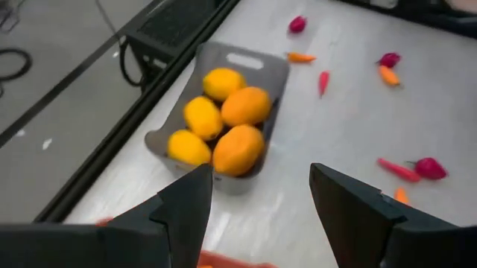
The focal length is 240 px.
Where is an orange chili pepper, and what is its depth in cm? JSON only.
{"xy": [390, 77], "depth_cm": 43.2}
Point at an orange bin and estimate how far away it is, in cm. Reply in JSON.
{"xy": [209, 257], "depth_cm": 24.9}
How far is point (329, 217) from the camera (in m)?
0.092
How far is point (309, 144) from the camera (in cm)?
36.8
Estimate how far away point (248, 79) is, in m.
0.392
